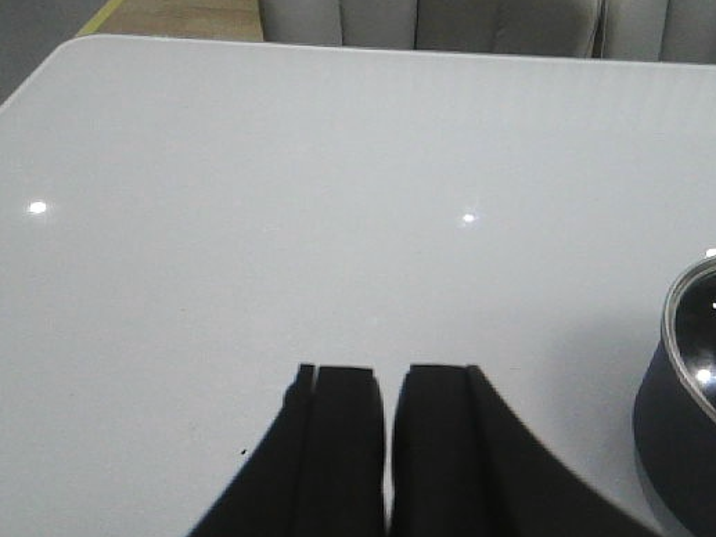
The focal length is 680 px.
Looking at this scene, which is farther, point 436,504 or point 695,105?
point 695,105

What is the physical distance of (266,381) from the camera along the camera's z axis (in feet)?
1.441

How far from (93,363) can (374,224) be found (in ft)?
0.777

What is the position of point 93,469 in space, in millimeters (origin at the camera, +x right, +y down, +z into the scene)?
(-147, 112, 391)

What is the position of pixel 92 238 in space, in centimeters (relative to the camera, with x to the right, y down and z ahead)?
(-20.8, -2.4, 54.5)

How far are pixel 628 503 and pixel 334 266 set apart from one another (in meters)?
0.260

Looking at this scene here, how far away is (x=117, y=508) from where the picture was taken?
14.72 inches

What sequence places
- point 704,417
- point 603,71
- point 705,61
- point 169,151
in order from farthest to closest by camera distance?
point 705,61
point 603,71
point 169,151
point 704,417

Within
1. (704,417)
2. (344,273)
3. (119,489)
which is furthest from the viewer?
(344,273)

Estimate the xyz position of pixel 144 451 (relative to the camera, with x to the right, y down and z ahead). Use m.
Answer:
(-0.122, 0.105, 0.400)

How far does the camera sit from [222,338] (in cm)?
46.6

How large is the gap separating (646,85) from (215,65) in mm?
494

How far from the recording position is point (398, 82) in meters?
0.760

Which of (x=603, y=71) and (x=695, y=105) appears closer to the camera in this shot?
(x=695, y=105)

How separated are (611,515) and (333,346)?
0.389 metres

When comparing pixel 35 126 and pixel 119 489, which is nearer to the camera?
pixel 119 489

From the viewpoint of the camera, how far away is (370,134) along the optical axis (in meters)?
0.674

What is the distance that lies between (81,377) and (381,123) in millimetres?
385

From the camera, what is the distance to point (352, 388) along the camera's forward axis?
0.348 ft

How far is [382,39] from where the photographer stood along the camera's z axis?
1080 millimetres

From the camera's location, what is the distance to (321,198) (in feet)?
1.938

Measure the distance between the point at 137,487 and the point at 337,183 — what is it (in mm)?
316

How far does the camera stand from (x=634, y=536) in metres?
0.073
